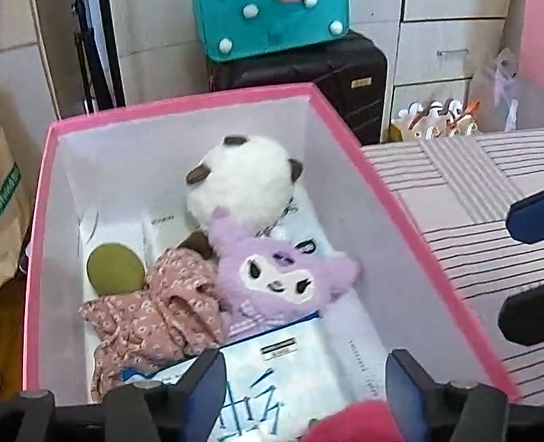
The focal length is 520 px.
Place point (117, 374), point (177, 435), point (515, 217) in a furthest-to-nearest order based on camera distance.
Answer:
point (117, 374), point (515, 217), point (177, 435)

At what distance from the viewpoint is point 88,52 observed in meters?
1.250

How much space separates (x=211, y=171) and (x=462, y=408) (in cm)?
28.5

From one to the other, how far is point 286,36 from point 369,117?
0.860 ft

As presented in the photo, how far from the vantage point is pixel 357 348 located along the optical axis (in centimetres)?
33.9

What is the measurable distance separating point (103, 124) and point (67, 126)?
28mm

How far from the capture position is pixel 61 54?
1.218 meters

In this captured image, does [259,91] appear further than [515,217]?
Yes

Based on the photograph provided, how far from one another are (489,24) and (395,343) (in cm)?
127.1

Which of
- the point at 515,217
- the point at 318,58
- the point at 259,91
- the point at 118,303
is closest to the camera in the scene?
the point at 515,217

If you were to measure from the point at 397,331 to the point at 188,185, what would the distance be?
17.7 cm

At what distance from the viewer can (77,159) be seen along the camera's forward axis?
0.383m

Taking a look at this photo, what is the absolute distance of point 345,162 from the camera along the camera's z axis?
0.352 meters

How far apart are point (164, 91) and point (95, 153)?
84.0 cm

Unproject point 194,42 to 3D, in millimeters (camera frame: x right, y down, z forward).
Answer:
(-176, -402, 1122)

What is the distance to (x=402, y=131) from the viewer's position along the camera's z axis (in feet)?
4.565

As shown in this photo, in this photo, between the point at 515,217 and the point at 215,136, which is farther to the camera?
the point at 215,136

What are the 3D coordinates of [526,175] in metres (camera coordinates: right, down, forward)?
(0.266, -0.050, 0.500)

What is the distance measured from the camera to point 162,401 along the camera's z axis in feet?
0.361

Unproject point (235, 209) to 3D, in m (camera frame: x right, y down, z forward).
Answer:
(-0.025, -0.008, 0.360)

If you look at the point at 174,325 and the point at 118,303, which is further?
the point at 118,303

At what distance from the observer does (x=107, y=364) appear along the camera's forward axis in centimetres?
29.4

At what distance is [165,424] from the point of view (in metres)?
0.103
